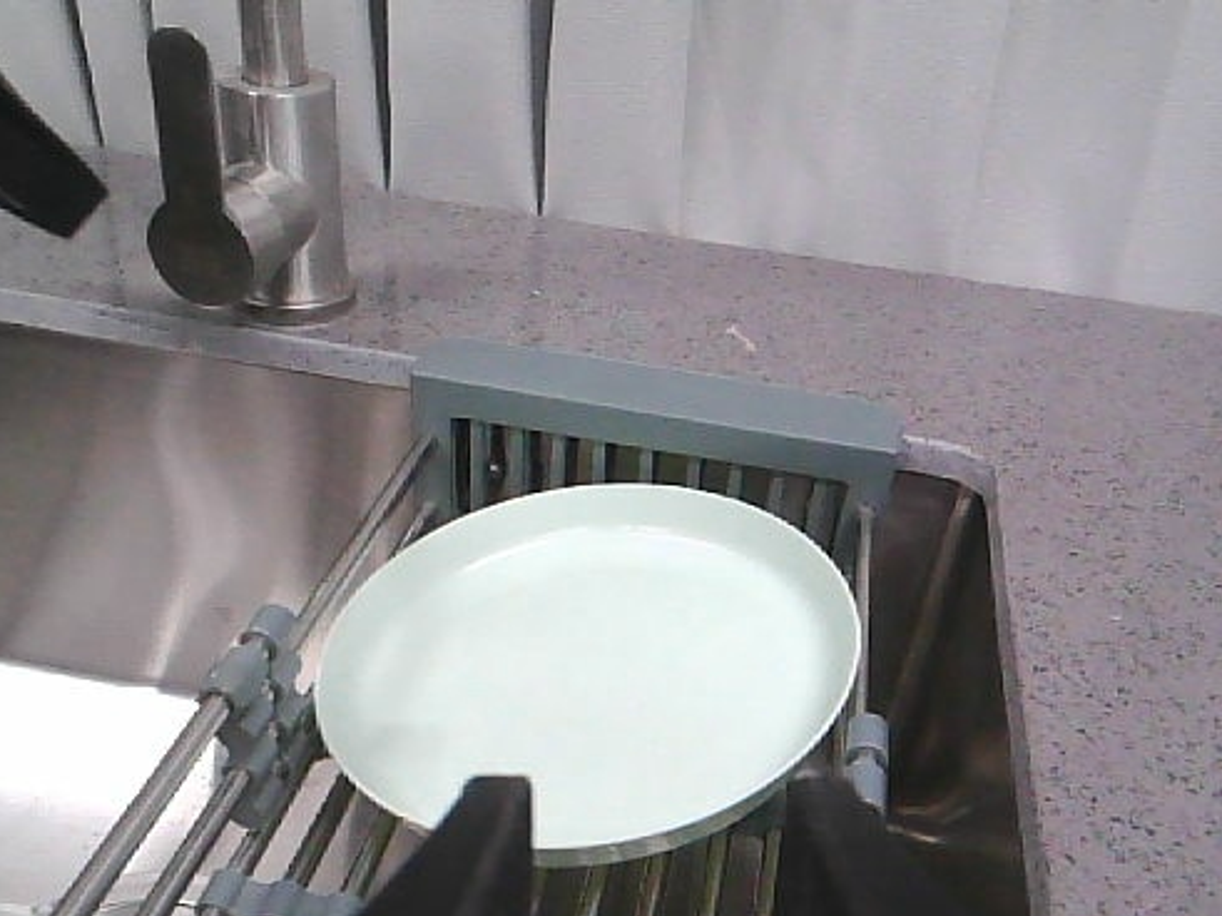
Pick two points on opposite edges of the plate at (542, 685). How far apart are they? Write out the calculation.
Actual size ≈ 17.8 cm
Edges: (327, 740), (856, 607)
Apparent size = sqrt((856 - 327)^2 + (740 - 607)^2) = 545 px
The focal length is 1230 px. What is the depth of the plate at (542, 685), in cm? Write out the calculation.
Depth = focal length * actual size / apparent size = 1230 * 17.8 / 545 = 40.2 cm
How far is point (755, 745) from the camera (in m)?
0.39
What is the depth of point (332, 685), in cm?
40.2
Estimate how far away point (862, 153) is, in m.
0.60
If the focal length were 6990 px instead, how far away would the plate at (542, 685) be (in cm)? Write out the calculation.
Depth = focal length * actual size / apparent size = 6990 * 17.8 / 545 = 228.3 cm
